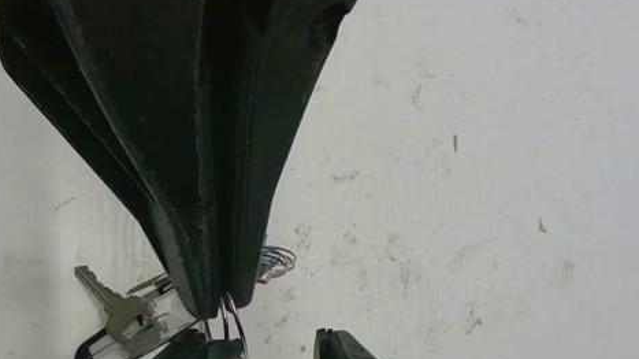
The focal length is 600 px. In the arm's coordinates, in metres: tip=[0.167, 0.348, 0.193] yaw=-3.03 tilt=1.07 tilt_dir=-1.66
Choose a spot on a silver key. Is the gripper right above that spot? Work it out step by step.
Silver key: at (127, 311)
Spot straight below the gripper: (146, 353)
Gap right in the image ≈ -0.011 m
Gap up in the image ≈ 0.022 m
Image right, in the arm's axes = (cos(yaw), sin(yaw)) = (cos(-3.03), sin(-3.03)) = (-0.994, -0.111)
Image up, in the arm's axes = (-sin(yaw), cos(yaw)) = (0.111, -0.994)
Move = gap right · image right + gap up · image up = -0.011 · (-0.994, -0.111) + 0.022 · (0.111, -0.994) = (0.013, -0.021) m
New position = tip + move = (0.167, 0.348) + (0.013, -0.021) = (0.180, 0.327) m
Distance to move = √(0.013² + (-0.021)²) = 0.025 m
Lined up (within 0.02 m)? 0.025 ≥ 0.02, so no
